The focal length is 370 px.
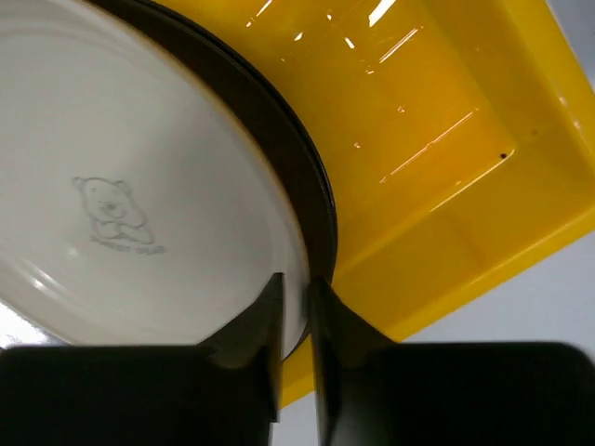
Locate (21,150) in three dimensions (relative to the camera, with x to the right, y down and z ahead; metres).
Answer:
(-0.116, -0.032, 0.148)

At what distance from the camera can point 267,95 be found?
0.447 feet

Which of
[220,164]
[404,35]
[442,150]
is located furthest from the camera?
[442,150]

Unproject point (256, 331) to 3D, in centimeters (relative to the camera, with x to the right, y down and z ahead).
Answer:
(-1.1, 2.5, 8.7)

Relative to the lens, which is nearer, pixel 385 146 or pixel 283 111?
pixel 283 111

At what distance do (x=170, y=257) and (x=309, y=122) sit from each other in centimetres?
9.5

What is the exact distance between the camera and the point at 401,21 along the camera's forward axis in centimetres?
16.3

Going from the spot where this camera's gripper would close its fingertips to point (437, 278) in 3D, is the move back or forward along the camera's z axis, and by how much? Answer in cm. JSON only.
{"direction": "forward", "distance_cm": 2.1}

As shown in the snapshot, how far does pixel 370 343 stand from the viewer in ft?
0.259

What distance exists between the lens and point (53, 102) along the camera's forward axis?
0.436ft

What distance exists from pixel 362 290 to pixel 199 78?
133 mm

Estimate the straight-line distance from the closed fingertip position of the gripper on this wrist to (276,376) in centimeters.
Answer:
5.5

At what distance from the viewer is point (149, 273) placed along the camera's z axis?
0.178 metres

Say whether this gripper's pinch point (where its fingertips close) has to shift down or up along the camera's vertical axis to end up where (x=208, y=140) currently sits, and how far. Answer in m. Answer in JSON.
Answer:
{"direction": "up", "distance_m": 0.052}

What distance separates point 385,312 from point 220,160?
10.7cm

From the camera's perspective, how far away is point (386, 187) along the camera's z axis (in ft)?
0.661

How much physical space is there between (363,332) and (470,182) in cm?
14.2

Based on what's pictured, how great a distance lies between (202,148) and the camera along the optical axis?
0.427 feet

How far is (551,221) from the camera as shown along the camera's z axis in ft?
0.483

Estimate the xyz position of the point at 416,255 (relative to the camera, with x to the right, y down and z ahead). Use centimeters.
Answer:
(5.9, 1.4, 19.0)

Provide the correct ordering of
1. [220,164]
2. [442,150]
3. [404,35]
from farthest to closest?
[442,150] → [404,35] → [220,164]

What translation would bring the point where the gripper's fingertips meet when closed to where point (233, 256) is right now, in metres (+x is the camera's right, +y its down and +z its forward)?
(-0.028, -0.009, 0.010)

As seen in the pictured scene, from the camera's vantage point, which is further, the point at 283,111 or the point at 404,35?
the point at 404,35

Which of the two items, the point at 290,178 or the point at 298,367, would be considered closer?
the point at 290,178

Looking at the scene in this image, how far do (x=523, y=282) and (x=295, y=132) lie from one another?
0.179m

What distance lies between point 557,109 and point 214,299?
0.522 feet

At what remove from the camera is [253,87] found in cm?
13.5
